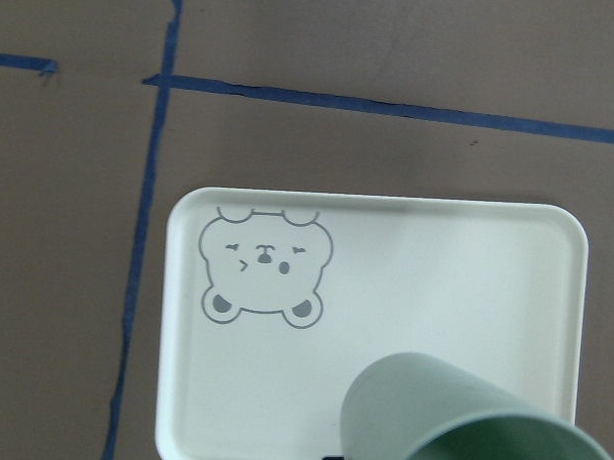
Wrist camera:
Prompt: In this photo, does point x=293, y=367 lie less than 600 mm from the point the shot was taken from?
Response: Yes.

Prompt: Check: point x=610, y=431 nearer than 730 mm to camera?
Response: Yes.

Prompt: Work out how far point x=556, y=352 is from the camera's viewpoint. Tell me briefly.
Response: 351 mm from the camera.

Prompt: Depth to point x=146, y=311, please. Tell me briefly.
Response: It's 366 mm away.

Prompt: Give the depth of point x=321, y=332 relative to the camera. Tell me briefly.
Response: Its depth is about 359 mm.

Prompt: What's the z-distance of point x=61, y=145 from the camera? Tell me briefly.
Response: Around 367 mm.

Prompt: What is the depth value of point x=469, y=51? Tell me briefly.
Response: Somewhere near 354 mm.

